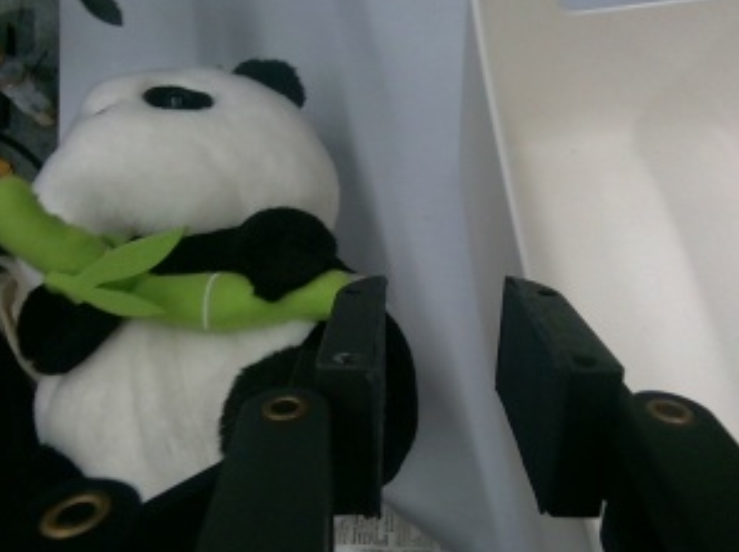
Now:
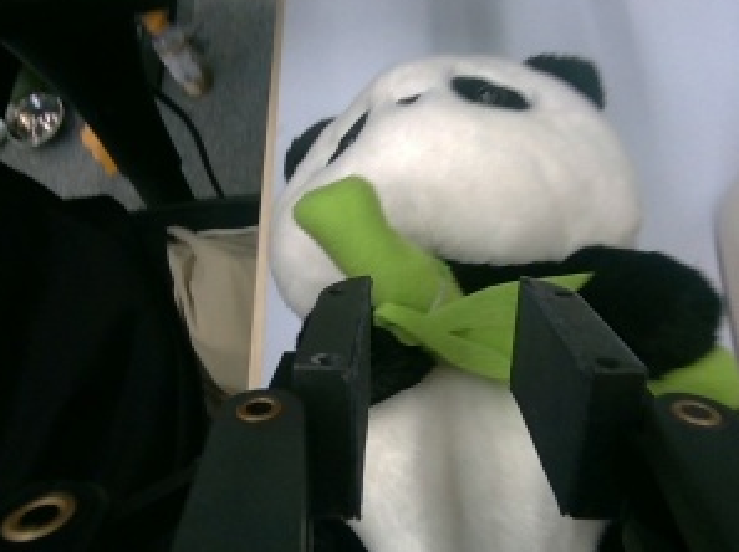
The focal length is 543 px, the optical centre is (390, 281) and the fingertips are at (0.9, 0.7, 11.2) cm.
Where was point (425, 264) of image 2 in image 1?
[83, 238]
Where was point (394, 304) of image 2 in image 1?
[55, 272]
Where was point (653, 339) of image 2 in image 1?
[262, 271]
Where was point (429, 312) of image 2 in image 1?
[79, 273]
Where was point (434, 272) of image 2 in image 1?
[92, 244]
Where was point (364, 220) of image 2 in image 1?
[16, 209]
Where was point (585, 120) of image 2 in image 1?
[262, 112]
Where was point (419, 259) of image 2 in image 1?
[77, 235]
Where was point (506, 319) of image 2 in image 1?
[140, 269]
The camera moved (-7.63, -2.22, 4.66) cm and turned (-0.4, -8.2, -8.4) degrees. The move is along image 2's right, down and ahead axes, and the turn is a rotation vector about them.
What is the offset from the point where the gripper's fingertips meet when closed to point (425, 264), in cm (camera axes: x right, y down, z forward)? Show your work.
In image 1: (83, 238)
Lens distortion: small
Without the rotation = (83, 238) rotated by (0.4, 8.2, 8.4) degrees = (187, 201)
Shift in x = 187 - 425 = -238 px
Pixels from centre = 187 - 390 = -203 px
Depth = (focal length * move right - pixels from centre * move ahead) / shift = (543 * (-7.63) - (-203) * 4.66) / (-238) = (-4143.09 - (-945.98)) / (-238) = -3197.11 / (-238) = 13.4 cm
Right of the camera = (x - centre x) * depth / focal length = (425 - 390) * 13.4 / 543 = 0.9 cm
Down from the camera = (y - centre y) * depth / focal length = (264 - 281) * 13.4 / 543 = -0.4 cm
Offset = (right, down, depth) - fingertips = (0.9, -0.4, 13.4) - (0.9, 0.7, 11.2) = (0.0, -1.1, 2.2) cm
Is that point where the fingertips would close? no
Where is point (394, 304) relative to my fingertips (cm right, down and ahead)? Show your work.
In image 1: (55, 272)
Lens distortion: small
Without the rotation = (55, 272) rotated by (0.4, 8.2, 8.4) degrees = (159, 229)
Shift in x = 159 - 394 = -235 px
Pixels from centre = 159 - 390 = -231 px
Depth = (focal length * move right - pixels from centre * move ahead) / shift = (543 * (-7.63) - (-231) * 4.66) / (-235) = (-4143.09 - (-1076.46)) / (-235) = -3066.63 / (-235) = 13.0 cm
Right of the camera = (x - centre x) * depth / focal length = (394 - 390) * 13.0 / 543 = 0.1 cm
Down from the camera = (y - centre y) * depth / focal length = (304 - 281) * 13.0 / 543 = 0.6 cm
Offset = (right, down, depth) - fingertips = (0.1, 0.6, 13.0) - (0.9, 0.7, 11.2) = (-0.8, -0.1, 1.8) cm
Is that point where the fingertips would close? no
